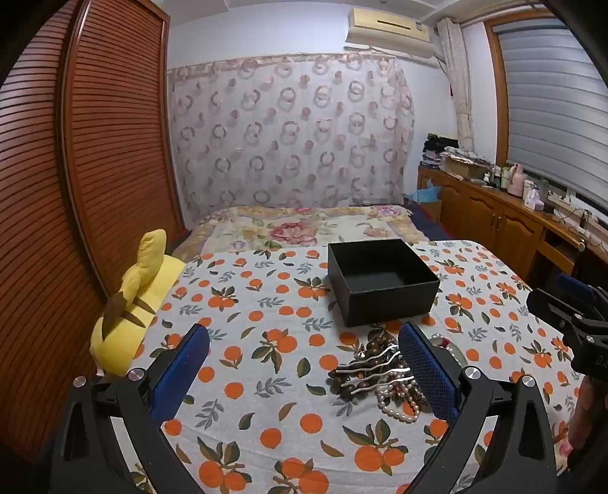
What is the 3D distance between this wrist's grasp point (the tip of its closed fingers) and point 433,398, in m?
0.083

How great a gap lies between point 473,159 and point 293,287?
6.053 feet

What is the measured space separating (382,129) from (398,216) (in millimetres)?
1079

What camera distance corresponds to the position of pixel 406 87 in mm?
1651

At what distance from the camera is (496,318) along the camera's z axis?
0.863 feet

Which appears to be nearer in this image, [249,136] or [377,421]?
[377,421]

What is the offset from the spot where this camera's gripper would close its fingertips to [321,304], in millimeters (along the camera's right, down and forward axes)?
(25, 30, 197)

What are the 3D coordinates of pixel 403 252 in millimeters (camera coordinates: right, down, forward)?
(164, -11, 362)

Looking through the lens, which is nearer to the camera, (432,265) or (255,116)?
(432,265)

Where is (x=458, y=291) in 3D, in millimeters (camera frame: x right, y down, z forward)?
(260, 55, 330)

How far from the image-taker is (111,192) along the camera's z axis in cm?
61.7

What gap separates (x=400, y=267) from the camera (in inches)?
14.67

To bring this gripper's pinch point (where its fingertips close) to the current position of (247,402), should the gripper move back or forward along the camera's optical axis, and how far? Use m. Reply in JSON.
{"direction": "forward", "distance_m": 0.067}

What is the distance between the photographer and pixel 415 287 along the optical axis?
26.4 centimetres

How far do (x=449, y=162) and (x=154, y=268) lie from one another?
2.135 meters

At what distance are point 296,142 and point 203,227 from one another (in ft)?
4.040

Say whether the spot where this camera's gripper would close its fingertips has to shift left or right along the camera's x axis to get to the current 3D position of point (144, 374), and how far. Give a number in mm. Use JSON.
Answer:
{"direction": "left", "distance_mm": 55}

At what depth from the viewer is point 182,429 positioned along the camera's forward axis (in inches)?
6.30

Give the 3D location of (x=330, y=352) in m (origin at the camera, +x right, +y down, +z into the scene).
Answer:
(0.031, 0.108, 0.253)

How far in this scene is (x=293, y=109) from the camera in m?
1.778

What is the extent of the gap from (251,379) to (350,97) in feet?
7.381

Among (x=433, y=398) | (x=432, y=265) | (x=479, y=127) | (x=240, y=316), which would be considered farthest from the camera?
(x=479, y=127)

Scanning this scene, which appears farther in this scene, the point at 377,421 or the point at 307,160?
the point at 307,160

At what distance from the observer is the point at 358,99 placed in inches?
68.51

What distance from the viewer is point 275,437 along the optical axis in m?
0.165

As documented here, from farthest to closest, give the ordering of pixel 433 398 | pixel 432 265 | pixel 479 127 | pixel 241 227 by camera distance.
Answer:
1. pixel 479 127
2. pixel 241 227
3. pixel 432 265
4. pixel 433 398

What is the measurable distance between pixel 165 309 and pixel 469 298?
0.487m
